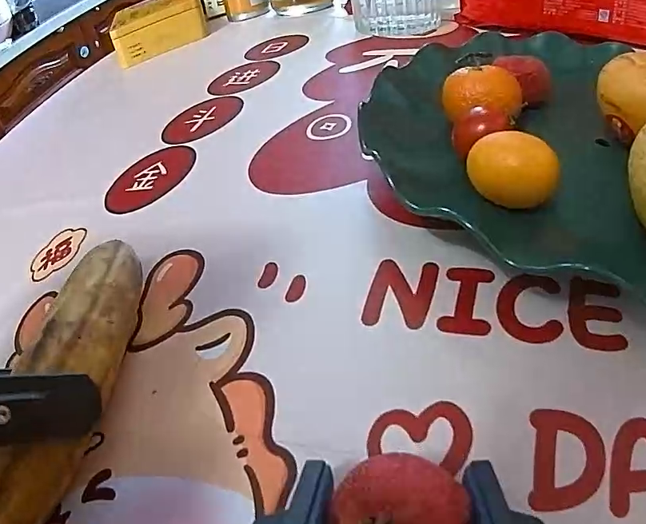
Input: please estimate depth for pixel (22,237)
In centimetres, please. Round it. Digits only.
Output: 27
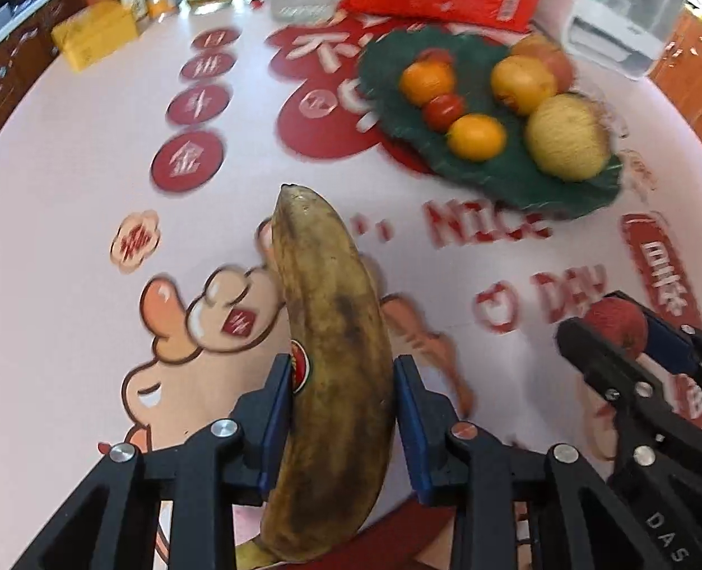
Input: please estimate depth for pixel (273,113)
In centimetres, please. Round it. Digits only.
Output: 23
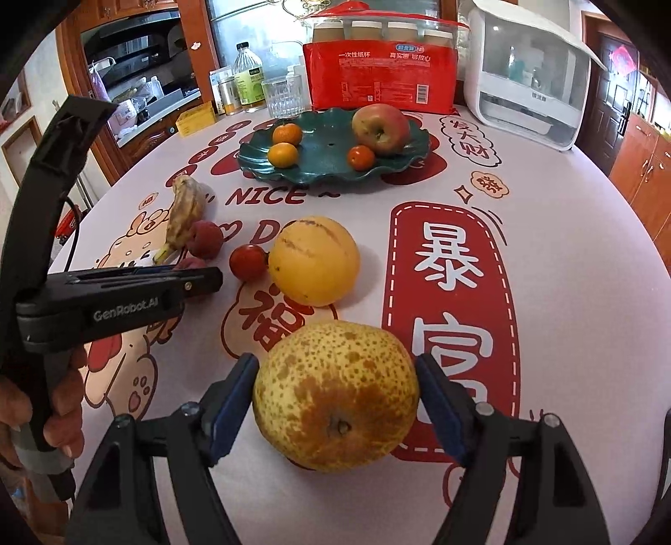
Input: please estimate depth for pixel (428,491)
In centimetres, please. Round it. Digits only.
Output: 10
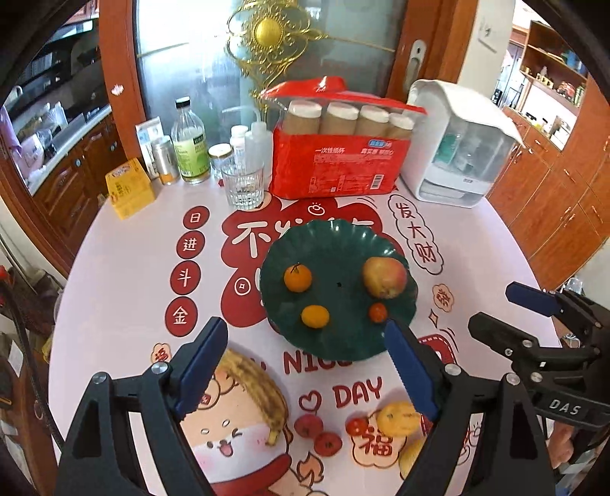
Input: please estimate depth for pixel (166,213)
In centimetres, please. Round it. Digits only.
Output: 42
